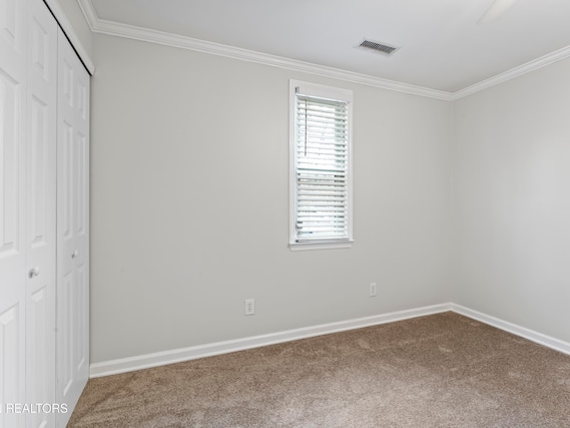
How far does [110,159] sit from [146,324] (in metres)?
1.28

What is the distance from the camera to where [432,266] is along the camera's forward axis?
3726 mm

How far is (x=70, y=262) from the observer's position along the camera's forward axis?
1.95 meters

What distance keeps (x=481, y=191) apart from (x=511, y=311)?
125 cm

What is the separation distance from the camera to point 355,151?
3.31 meters

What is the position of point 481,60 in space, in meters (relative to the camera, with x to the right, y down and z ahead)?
(1.81, -1.41, 2.93)

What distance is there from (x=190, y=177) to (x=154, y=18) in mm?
1167

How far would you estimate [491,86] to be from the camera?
334 cm

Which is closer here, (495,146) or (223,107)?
(223,107)

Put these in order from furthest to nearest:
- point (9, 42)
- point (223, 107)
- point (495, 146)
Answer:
point (495, 146) → point (223, 107) → point (9, 42)

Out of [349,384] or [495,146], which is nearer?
[349,384]

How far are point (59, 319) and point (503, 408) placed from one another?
8.57 ft

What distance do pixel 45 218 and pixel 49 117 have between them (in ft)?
1.57

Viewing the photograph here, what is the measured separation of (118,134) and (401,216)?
2.82 metres

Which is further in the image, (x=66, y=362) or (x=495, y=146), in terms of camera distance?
(x=495, y=146)

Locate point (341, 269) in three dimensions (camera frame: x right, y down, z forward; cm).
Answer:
(57, 56, 327)

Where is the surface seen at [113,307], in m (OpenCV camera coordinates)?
(-1.28, 0.70, 2.50)

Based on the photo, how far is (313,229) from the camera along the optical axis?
124 inches

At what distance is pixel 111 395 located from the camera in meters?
2.18

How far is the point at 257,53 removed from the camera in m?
2.86

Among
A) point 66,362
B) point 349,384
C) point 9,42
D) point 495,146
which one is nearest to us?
point 9,42

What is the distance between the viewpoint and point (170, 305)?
2.65m

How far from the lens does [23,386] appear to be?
53.2 inches
